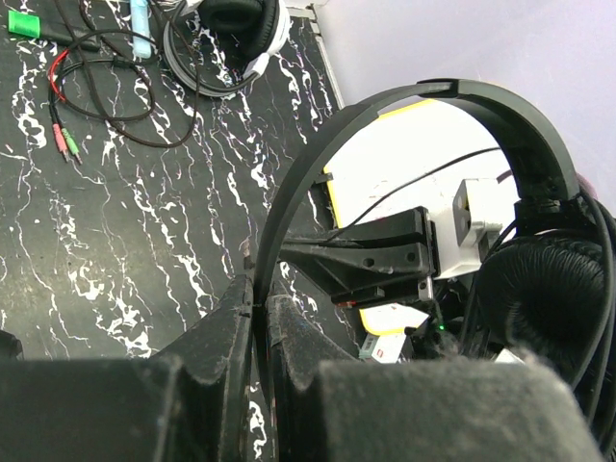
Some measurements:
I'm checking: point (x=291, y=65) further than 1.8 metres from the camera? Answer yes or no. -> No.
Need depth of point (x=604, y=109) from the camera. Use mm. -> Somewhere near 585 millimetres.
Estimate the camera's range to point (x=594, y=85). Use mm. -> Its depth is about 586 millimetres.
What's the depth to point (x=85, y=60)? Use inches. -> Roughly 20 inches.
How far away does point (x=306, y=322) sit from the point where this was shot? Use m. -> It's about 0.10 metres away.
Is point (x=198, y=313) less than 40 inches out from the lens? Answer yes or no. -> Yes.
